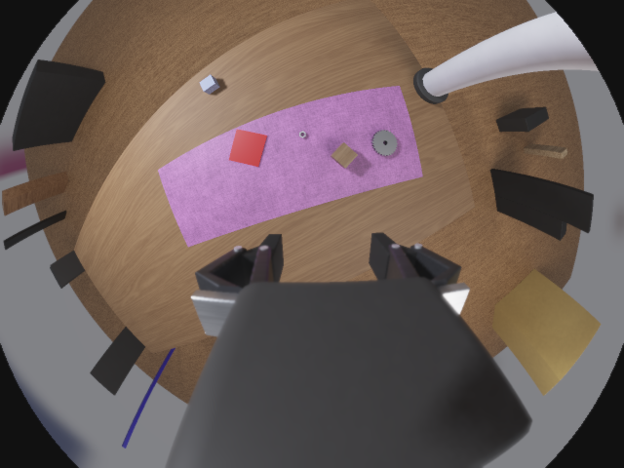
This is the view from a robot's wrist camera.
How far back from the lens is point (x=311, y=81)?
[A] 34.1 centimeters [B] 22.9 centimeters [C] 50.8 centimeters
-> A
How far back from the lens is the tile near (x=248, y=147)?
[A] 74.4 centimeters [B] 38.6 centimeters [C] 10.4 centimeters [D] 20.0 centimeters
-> B
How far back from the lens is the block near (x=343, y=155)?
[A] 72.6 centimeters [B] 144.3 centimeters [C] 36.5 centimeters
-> C
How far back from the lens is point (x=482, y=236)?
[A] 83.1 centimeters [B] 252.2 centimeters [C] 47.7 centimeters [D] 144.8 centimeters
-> D
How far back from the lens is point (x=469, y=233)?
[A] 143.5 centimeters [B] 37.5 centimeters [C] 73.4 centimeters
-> A
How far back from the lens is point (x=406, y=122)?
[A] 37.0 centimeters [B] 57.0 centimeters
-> A
